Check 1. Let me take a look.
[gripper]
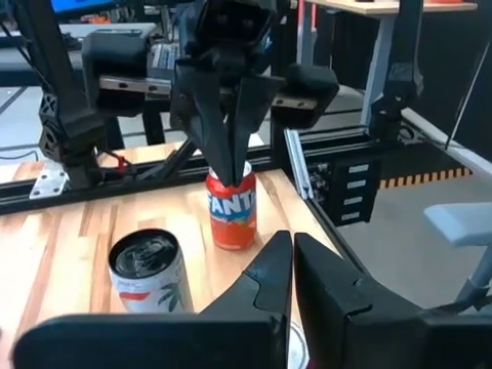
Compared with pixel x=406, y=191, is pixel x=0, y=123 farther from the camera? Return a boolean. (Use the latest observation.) True
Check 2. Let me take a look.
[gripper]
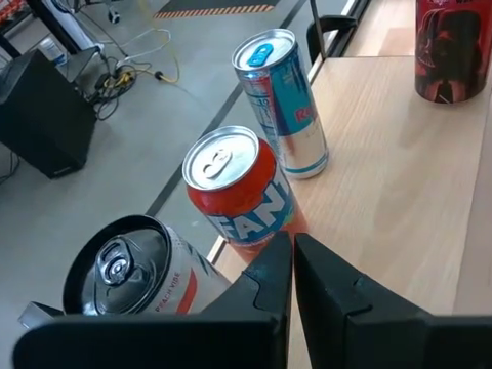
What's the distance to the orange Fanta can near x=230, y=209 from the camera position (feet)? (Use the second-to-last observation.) ~1.4 ft
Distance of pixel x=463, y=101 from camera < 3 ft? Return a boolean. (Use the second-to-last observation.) False
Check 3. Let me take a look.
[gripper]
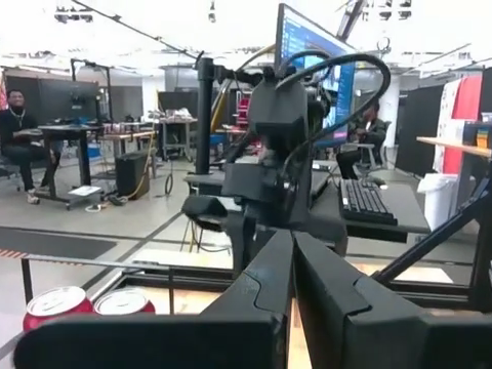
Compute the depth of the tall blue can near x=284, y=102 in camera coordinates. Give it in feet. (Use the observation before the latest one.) ~0.9 ft
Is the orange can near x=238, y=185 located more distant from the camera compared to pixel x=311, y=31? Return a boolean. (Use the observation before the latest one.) False
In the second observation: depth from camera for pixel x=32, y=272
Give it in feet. ~5.8 ft
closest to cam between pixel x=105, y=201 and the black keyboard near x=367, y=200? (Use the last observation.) The black keyboard near x=367, y=200
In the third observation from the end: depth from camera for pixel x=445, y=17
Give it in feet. ~7.3 ft
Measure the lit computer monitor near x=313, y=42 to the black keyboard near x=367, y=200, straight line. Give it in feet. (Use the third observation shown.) ~1.7 ft
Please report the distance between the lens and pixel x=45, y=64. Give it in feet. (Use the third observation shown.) ~16.3 ft
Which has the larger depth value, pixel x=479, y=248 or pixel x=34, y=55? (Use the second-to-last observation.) Pixel x=34, y=55
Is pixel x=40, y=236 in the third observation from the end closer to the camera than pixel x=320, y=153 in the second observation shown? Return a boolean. False
